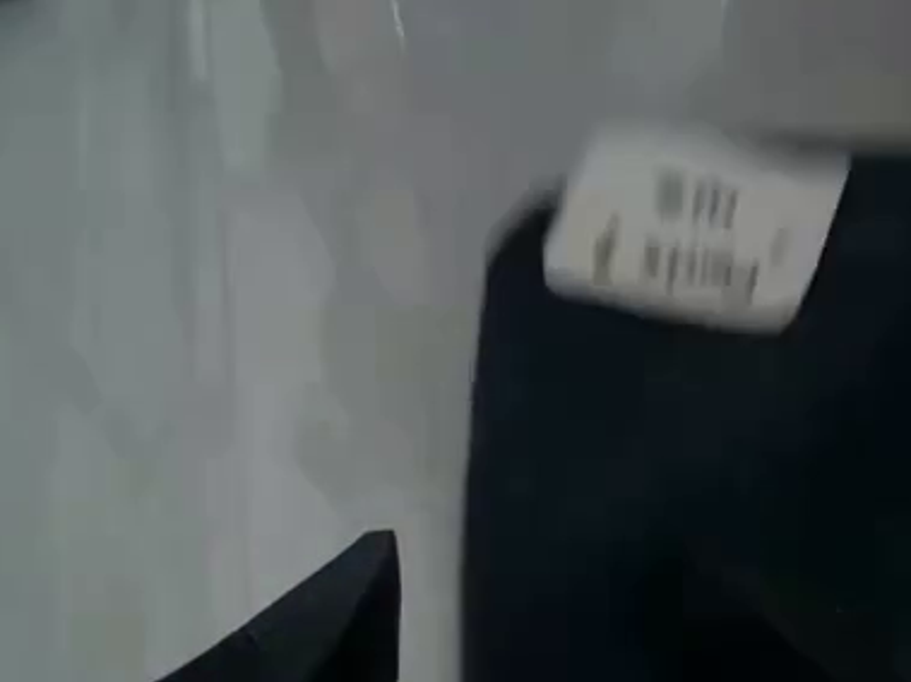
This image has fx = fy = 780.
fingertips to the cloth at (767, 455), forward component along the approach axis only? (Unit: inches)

1.9 inches

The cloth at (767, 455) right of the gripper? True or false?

True

